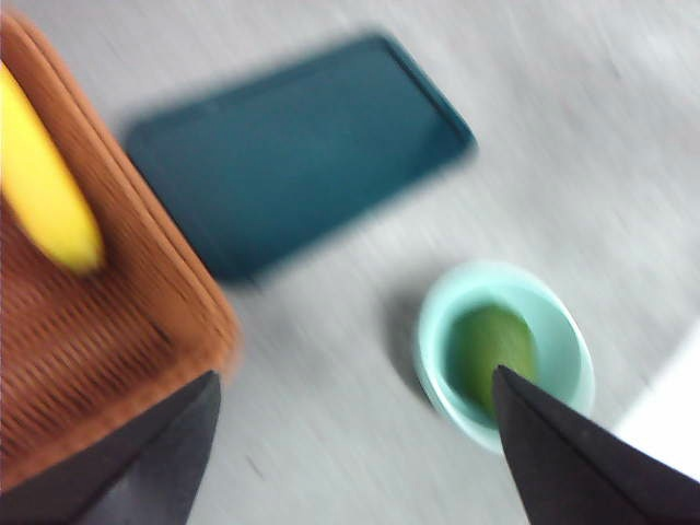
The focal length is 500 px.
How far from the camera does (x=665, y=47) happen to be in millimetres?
601

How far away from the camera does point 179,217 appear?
0.357 metres

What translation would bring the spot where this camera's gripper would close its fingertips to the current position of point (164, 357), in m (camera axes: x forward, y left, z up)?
(0.187, 0.121, -0.029)

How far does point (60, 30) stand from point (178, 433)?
1.358ft

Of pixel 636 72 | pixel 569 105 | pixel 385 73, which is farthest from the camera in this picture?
pixel 636 72

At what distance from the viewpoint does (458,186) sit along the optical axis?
0.438m

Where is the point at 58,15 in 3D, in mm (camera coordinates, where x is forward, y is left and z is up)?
(394, 238, 197)

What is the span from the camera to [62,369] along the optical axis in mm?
293

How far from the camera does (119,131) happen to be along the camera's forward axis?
37.0 centimetres

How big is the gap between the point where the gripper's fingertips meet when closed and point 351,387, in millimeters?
231

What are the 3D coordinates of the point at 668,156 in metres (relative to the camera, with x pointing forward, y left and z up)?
(0.526, -0.327, 0.112)

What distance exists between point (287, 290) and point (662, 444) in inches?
12.65

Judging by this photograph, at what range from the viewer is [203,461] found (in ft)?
0.366

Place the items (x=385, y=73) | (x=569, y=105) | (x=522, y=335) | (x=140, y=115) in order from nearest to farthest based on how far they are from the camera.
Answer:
(x=522, y=335)
(x=140, y=115)
(x=385, y=73)
(x=569, y=105)

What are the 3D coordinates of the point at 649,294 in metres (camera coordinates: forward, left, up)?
(0.448, -0.261, -0.028)

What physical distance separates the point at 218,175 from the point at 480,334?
0.739 ft

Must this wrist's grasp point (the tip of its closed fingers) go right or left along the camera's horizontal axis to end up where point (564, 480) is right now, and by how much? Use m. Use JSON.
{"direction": "right", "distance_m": 0.035}

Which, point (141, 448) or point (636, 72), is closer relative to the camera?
point (141, 448)

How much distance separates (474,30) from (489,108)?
0.330 ft

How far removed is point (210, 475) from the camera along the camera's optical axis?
0.303 meters

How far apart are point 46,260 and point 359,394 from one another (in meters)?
0.220

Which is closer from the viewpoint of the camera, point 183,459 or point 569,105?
point 183,459

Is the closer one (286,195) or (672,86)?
(286,195)

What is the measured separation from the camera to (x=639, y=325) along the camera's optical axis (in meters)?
0.432

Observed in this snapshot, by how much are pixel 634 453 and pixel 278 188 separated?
1.102ft

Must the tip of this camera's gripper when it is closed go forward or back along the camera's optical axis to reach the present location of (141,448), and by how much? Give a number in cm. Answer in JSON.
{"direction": "back", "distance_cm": 3.7}

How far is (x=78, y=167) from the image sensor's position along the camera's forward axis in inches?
12.50
